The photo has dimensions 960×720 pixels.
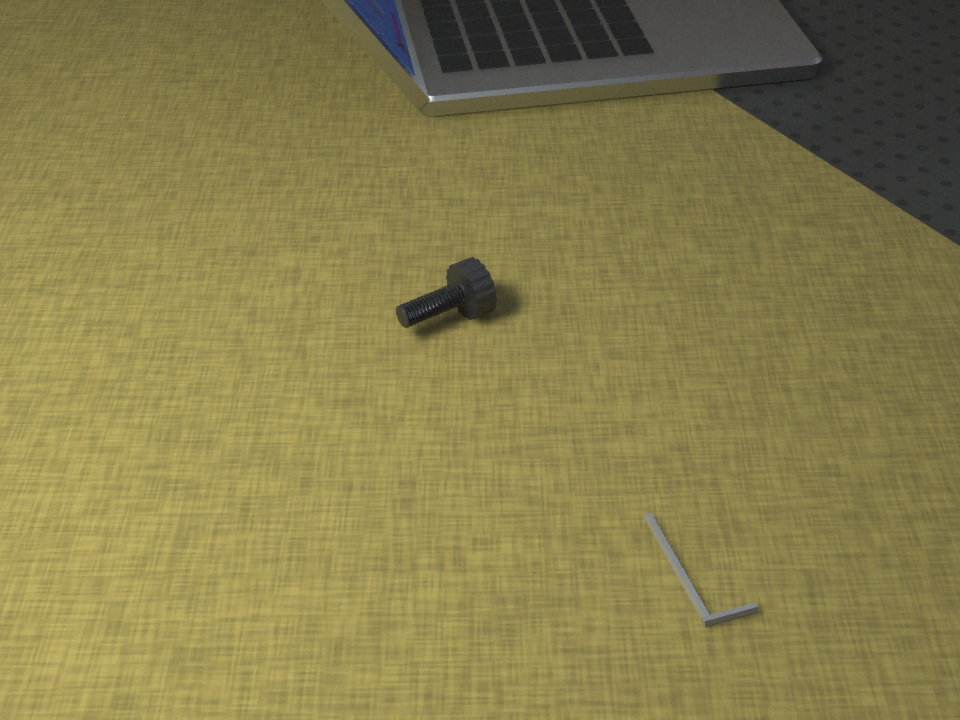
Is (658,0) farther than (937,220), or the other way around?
(658,0)

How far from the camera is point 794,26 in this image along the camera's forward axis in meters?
0.718

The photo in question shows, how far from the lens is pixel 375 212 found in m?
0.612

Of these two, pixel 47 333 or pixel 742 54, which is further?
pixel 742 54

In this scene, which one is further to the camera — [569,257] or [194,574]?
[569,257]

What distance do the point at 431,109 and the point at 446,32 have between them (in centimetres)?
6.9

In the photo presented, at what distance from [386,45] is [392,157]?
0.054m

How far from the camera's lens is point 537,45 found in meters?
0.705

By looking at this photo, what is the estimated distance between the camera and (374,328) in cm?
54.8

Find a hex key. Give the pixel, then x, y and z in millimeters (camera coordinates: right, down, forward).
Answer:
[690,586], at (69, 74, 439)

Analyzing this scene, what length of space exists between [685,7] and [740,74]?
7.3 centimetres

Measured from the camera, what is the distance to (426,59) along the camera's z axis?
69.6cm

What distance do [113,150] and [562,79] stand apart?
22.5 centimetres

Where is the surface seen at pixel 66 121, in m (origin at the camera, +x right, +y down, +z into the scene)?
(-0.208, -0.120, 0.678)

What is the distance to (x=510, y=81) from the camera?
677 millimetres

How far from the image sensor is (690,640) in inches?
16.77

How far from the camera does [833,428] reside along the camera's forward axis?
0.499 m

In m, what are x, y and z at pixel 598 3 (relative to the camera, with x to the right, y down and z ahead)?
(0.065, -0.196, 0.740)
